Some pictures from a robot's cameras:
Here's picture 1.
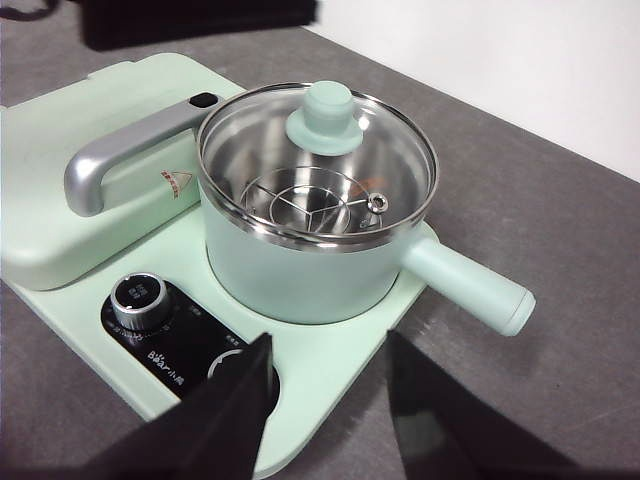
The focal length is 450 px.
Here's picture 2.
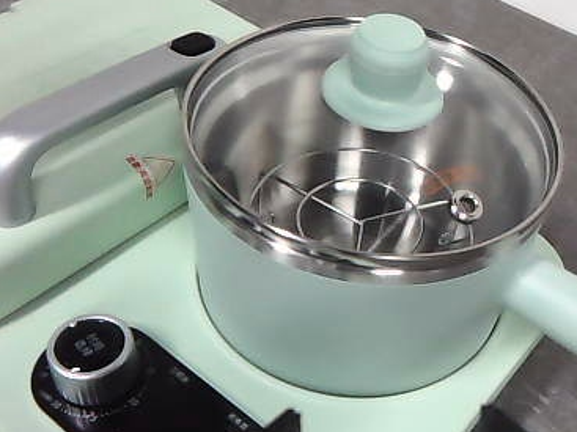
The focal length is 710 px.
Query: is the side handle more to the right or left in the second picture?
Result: left
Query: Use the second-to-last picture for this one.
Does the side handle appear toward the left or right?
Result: left
